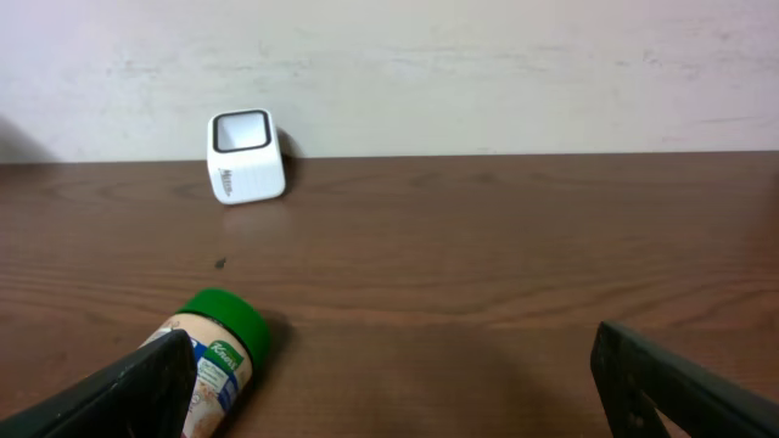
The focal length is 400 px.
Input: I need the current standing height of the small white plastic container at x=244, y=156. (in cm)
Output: 8.3 cm.
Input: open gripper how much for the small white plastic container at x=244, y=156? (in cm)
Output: 8.4 cm.
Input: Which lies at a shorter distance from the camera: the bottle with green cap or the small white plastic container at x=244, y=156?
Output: The bottle with green cap.
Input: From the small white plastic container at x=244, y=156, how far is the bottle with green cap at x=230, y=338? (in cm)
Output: 29.0 cm.
